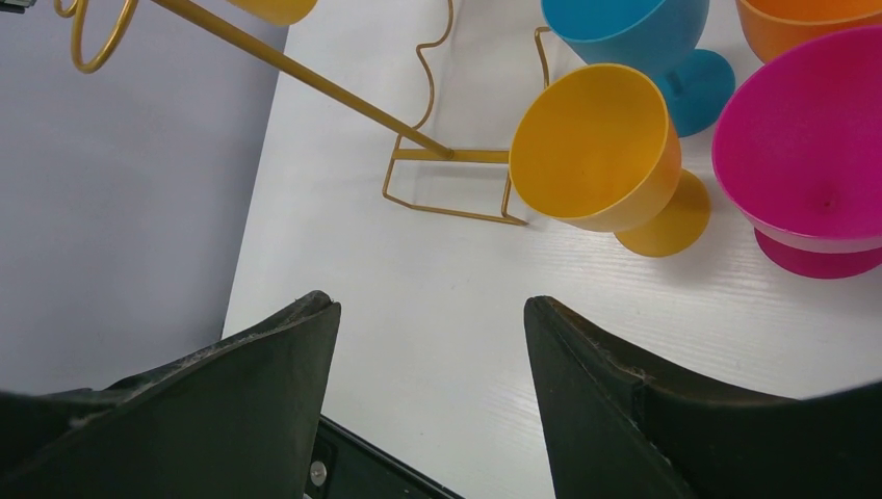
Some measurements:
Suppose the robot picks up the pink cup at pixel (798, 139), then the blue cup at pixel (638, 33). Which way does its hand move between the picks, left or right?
left
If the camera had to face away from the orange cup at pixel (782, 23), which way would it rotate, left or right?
left
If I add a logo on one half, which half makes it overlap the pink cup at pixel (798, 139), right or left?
right
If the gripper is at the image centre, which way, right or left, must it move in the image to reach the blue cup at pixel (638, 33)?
right
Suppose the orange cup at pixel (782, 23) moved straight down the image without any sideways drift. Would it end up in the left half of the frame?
no
